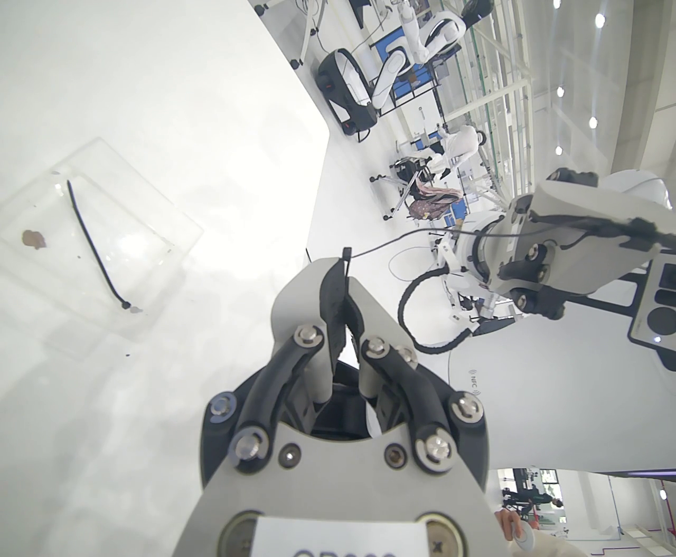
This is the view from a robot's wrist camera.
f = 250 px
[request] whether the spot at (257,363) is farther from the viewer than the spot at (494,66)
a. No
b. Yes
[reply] a.
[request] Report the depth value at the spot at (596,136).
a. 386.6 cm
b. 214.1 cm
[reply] a.
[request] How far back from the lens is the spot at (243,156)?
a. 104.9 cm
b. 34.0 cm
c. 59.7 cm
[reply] b.
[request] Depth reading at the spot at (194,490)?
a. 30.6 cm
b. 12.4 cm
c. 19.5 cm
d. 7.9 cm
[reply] c.
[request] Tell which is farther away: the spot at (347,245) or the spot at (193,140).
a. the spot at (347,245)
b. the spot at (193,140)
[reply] a.
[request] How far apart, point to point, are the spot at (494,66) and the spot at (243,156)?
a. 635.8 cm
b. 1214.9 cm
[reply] a.
